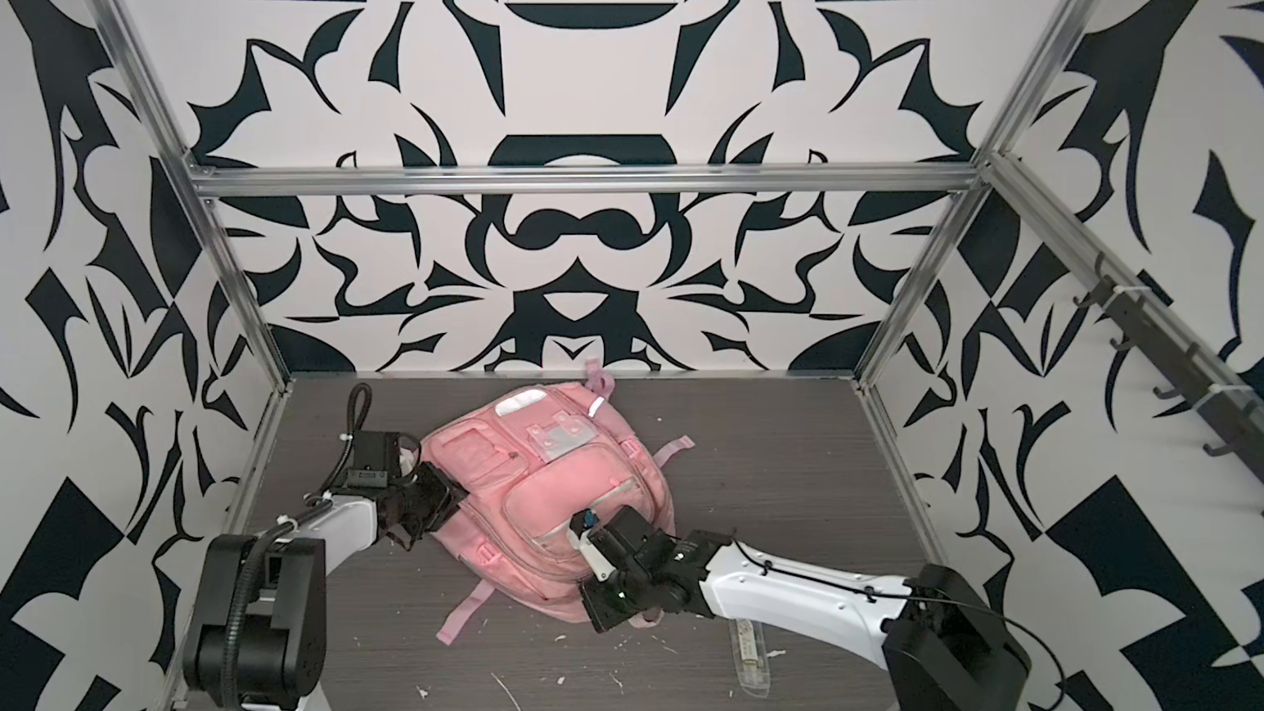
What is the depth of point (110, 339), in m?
0.806
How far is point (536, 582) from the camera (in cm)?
89.8
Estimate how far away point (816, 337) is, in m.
1.237
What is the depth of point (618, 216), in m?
1.032
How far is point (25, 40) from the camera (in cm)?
67.5
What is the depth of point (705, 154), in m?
0.950
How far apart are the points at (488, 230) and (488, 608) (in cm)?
62.0
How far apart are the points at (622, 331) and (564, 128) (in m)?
0.400
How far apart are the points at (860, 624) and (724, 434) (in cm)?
73.4
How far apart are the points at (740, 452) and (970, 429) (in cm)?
35.5
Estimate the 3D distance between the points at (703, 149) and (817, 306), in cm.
40.6
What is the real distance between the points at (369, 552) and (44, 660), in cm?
39.7
